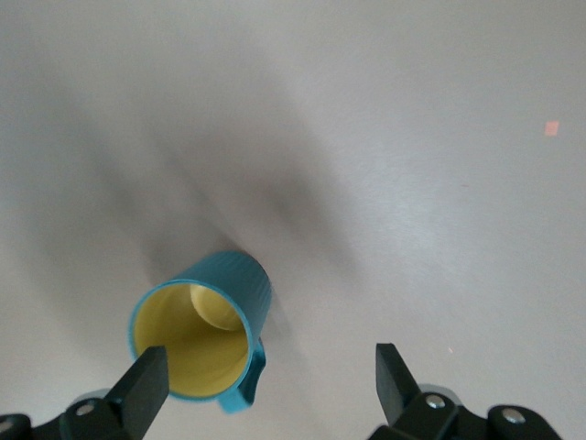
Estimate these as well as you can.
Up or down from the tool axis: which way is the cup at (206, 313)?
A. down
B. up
A. down
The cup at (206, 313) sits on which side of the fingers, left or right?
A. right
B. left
B. left
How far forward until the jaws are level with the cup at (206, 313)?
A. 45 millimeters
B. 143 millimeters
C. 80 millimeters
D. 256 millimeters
B. 143 millimeters
